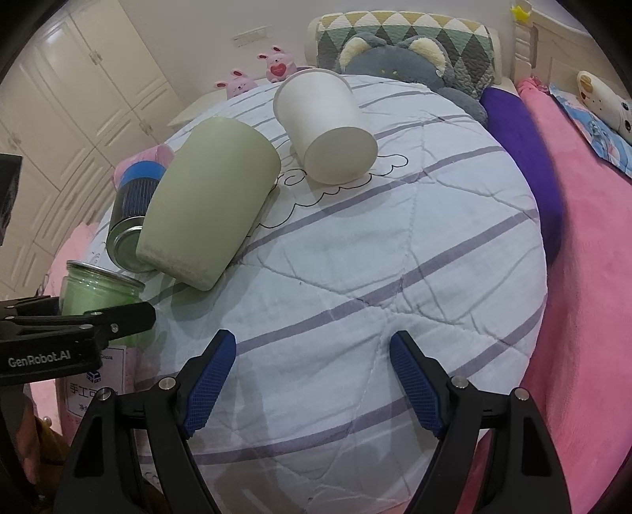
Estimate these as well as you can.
How far off is the point at [406, 333] from the point at [280, 410]? I need it in cm. A rough figure will do. Spell it out. Seven centimetres
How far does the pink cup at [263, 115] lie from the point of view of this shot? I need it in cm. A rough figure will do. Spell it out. Pink cup not found
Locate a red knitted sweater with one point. Red knitted sweater not visible
